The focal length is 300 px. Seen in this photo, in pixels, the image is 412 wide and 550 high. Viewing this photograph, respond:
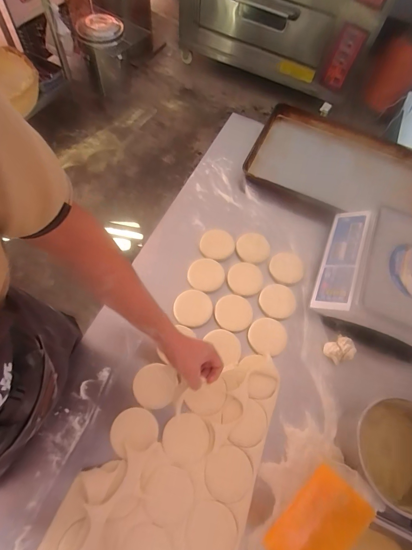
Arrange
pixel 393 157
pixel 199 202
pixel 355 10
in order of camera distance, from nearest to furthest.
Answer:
1. pixel 199 202
2. pixel 393 157
3. pixel 355 10

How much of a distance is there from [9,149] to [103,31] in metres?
2.610

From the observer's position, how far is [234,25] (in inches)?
87.94

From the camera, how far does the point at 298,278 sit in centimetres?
82.3

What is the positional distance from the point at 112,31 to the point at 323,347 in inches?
103.84

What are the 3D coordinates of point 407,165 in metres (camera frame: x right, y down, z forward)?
(0.739, -0.401, 1.097)

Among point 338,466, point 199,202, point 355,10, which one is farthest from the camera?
point 355,10

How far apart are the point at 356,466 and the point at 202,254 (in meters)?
0.591

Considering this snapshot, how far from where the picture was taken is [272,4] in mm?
2021

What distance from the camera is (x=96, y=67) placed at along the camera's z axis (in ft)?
7.588

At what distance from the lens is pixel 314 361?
736 millimetres

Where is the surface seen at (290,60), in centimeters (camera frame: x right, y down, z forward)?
(63.0, -159.8, 222.8)

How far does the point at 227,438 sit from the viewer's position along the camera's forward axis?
2.085 ft

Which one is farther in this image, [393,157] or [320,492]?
[393,157]

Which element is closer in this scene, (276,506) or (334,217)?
(276,506)

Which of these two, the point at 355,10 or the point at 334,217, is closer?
the point at 334,217

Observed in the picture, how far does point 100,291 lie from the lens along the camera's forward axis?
494mm

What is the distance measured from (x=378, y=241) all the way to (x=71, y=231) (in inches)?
29.74

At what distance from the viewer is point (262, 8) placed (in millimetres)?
2063

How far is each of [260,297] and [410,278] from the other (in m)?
0.372

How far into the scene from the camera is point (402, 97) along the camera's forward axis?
6.727 feet

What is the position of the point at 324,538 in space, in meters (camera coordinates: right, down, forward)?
(0.193, 0.430, 0.488)

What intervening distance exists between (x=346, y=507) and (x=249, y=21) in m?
2.746
